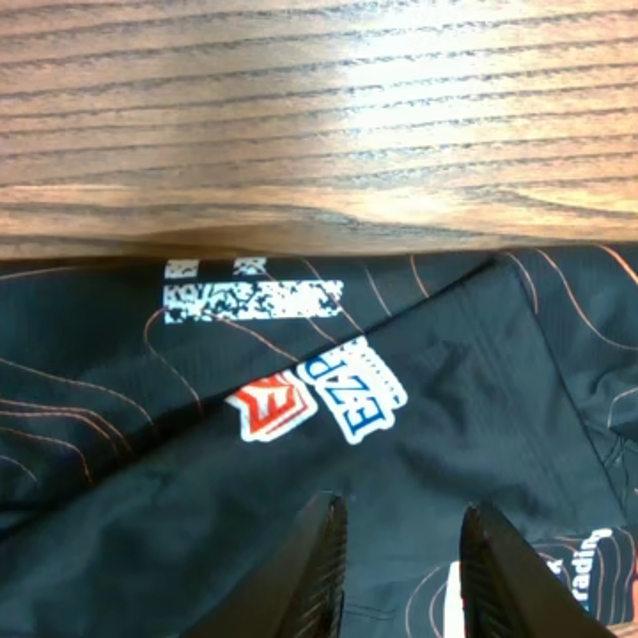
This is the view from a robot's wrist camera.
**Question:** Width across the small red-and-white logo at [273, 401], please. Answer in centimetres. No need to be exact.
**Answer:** around 2 cm

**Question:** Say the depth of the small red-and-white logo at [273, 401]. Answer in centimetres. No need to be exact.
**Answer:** around 18 cm

